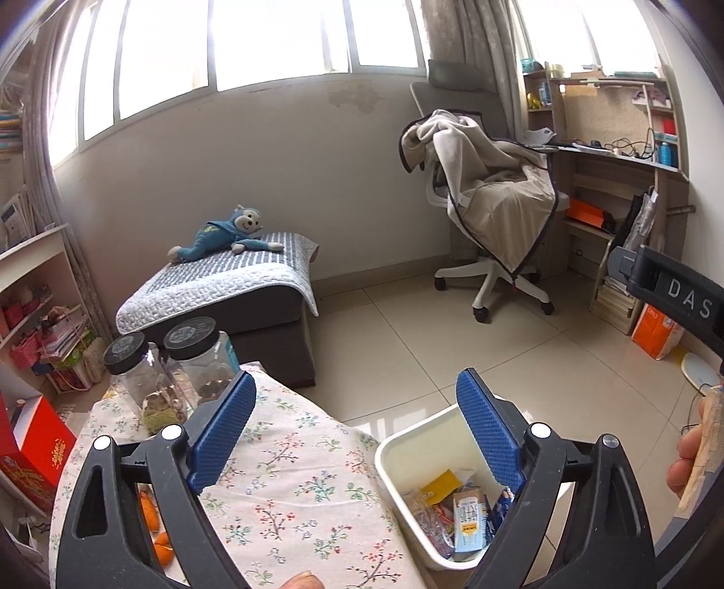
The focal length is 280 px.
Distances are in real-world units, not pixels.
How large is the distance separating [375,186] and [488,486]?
1207 millimetres

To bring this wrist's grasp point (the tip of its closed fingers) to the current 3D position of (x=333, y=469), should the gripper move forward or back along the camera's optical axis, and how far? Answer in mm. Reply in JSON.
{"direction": "forward", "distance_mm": 185}

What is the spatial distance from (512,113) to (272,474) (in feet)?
5.27

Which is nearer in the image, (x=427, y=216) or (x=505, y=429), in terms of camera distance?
(x=505, y=429)

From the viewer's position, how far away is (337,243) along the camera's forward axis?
1.28m

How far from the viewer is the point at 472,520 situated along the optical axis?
32.2 centimetres

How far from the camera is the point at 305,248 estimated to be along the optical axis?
1.01 meters

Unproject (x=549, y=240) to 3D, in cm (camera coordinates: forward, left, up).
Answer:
(116.7, -98.9, 30.5)

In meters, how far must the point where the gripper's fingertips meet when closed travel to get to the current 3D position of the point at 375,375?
0.74

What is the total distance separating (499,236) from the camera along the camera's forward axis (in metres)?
0.78

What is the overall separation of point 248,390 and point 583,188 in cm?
169.7

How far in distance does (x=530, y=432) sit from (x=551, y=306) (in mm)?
1171

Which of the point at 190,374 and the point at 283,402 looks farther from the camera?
the point at 283,402

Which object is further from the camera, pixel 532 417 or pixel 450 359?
pixel 450 359

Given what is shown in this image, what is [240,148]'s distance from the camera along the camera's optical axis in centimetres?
97.8

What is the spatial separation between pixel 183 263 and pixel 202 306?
35.0cm

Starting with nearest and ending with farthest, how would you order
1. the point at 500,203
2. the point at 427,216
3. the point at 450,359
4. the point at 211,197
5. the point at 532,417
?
1. the point at 532,417
2. the point at 500,203
3. the point at 450,359
4. the point at 211,197
5. the point at 427,216

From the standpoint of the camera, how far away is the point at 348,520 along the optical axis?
24.8 cm

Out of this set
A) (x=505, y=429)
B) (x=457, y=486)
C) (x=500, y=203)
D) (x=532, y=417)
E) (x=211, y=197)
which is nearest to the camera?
(x=505, y=429)

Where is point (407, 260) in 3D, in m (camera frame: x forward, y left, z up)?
(1.418, -0.262, 0.205)

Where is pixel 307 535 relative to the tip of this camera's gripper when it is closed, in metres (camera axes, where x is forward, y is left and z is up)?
(0.101, 0.057, -0.235)

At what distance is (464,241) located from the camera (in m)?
1.38

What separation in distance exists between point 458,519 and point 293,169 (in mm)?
1267

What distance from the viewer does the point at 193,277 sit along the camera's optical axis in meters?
0.69

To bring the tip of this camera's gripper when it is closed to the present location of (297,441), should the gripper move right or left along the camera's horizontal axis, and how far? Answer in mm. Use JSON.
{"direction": "left", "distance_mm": 86}

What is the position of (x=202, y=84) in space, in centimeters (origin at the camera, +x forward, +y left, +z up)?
(81.0, 68.4, 95.4)

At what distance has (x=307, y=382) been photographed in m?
0.81
